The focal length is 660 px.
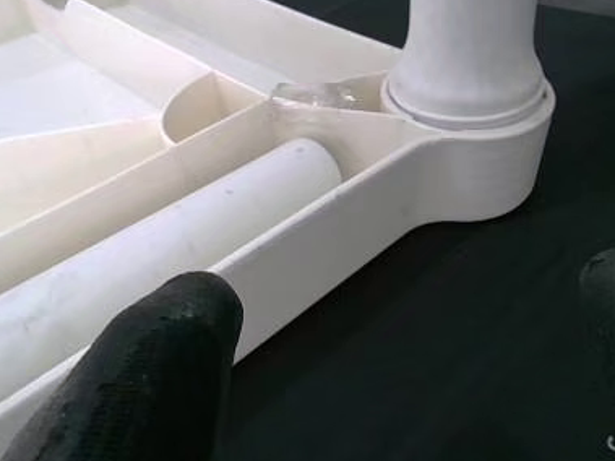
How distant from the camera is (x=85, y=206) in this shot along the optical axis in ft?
0.663

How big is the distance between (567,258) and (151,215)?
0.462ft

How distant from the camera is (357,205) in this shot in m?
0.202

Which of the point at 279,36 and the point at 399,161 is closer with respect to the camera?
the point at 399,161

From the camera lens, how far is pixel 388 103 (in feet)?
0.762

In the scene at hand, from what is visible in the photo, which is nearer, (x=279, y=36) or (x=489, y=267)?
(x=489, y=267)

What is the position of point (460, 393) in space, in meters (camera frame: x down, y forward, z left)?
(0.048, 0.195, -0.045)

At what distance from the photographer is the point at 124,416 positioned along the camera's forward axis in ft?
0.228

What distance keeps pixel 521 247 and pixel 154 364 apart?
0.602 feet

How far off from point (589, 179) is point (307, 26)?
13.5cm

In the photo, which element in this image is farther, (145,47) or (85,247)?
(145,47)

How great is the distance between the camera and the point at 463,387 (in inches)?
7.71

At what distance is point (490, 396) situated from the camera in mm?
192

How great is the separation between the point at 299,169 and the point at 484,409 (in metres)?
0.095

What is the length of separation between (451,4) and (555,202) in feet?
0.316

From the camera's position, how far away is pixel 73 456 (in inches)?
2.53

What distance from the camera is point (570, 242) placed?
0.234 metres

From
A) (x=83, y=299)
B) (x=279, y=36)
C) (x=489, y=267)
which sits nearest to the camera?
(x=83, y=299)

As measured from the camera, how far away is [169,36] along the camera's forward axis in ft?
1.214

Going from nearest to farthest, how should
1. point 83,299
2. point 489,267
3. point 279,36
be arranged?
point 83,299 < point 489,267 < point 279,36

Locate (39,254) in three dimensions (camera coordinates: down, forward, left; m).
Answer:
(0.007, 0.200, 0.077)

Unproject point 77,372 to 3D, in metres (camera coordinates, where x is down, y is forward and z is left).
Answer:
(0.016, 0.076, 0.025)
